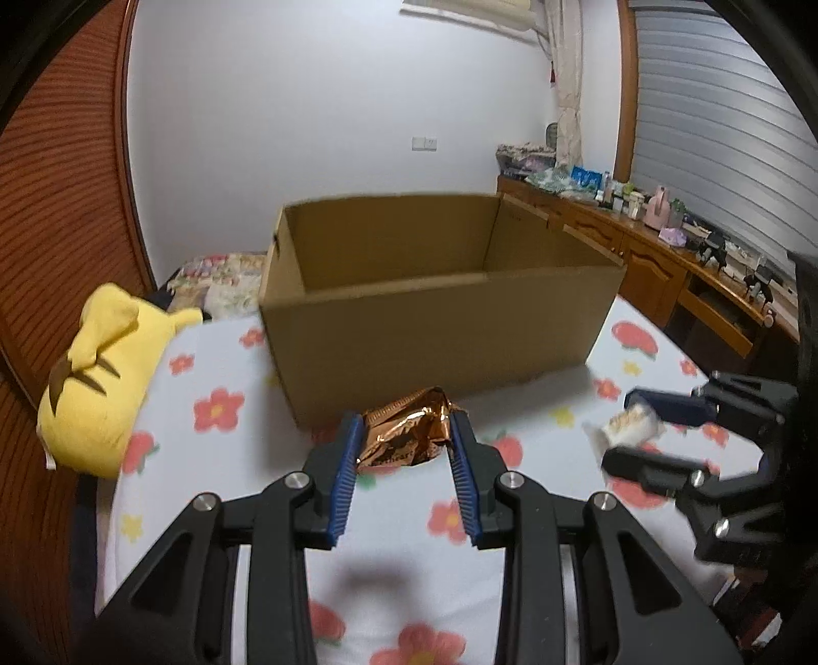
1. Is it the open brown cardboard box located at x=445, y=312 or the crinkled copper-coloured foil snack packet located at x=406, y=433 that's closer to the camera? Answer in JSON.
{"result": "crinkled copper-coloured foil snack packet"}
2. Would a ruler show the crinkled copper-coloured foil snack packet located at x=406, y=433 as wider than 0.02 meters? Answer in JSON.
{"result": true}
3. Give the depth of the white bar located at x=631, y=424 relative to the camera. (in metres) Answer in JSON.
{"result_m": 0.125}
